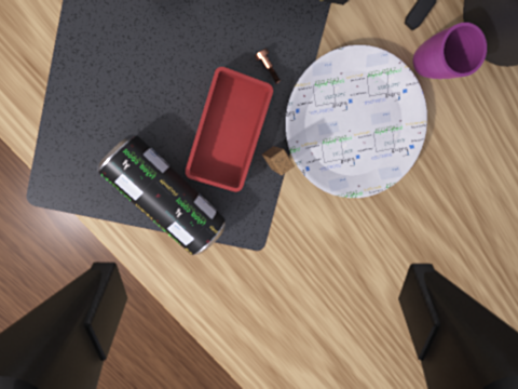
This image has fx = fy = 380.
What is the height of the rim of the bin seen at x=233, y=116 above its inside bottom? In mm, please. ~25 mm.
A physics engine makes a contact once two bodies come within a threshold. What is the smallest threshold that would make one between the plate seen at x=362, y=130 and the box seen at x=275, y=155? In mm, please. ~9 mm.
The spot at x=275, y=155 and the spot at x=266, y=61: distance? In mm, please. ~106 mm.
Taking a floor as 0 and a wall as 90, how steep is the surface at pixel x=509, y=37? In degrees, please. ~89°.
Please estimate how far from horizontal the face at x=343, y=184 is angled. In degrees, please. ~29°.
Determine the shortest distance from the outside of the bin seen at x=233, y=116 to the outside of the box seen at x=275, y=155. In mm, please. ~14 mm.
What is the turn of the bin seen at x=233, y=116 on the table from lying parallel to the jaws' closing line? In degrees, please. ~72°.
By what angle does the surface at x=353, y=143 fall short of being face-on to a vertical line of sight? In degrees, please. ~0°.
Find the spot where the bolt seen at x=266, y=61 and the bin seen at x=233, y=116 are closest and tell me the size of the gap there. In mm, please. ~9 mm.
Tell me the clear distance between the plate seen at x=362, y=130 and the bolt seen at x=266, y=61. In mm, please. ~17 mm.
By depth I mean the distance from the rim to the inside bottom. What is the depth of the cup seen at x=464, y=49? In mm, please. ~61 mm.
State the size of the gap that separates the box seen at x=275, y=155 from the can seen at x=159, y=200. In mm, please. ~75 mm.
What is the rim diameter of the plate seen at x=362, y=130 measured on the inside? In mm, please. ~165 mm.
